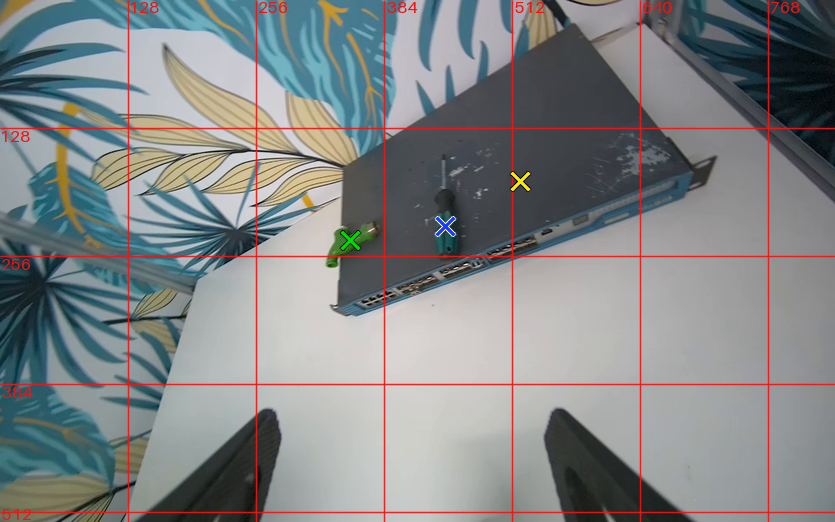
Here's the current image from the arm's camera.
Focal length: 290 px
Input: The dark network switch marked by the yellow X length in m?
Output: The estimated length of the dark network switch marked by the yellow X is 0.440 m.
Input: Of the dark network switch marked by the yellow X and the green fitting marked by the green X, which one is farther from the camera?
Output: Of the green fitting marked by the green X and the dark network switch marked by the yellow X, the more remote from the camera is the green fitting.
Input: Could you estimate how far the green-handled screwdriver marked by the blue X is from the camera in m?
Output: The green-handled screwdriver marked by the blue X sits 0.364 m from the camera.
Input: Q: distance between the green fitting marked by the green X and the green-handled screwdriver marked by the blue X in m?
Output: Between the green fitting marked by the green X and the green-handled screwdriver marked by the blue X, the distance is 0.170 m.
